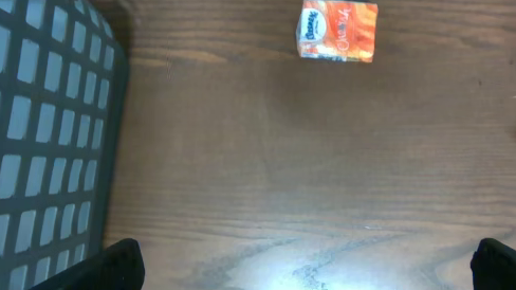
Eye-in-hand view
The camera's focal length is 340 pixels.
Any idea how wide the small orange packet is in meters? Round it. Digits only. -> 0.07
